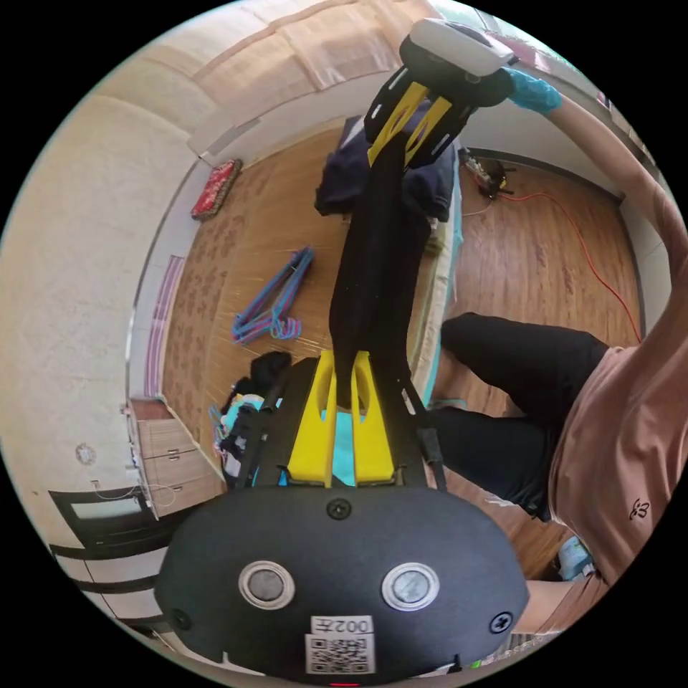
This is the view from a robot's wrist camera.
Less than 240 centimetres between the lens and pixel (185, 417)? yes
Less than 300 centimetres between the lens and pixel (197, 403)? yes
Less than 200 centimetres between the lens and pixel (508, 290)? yes
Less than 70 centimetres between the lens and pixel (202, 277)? no
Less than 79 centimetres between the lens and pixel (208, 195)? no
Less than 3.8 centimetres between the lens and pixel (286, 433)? no
